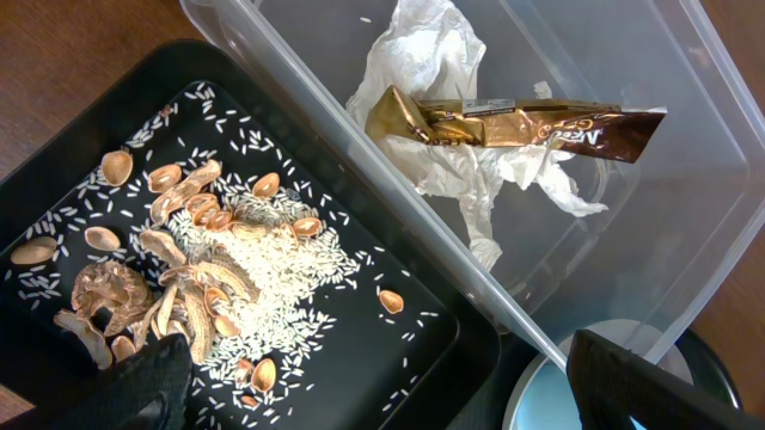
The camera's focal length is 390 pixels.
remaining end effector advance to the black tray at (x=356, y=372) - 124 mm
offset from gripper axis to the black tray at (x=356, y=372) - 18 mm left, then 145 mm down
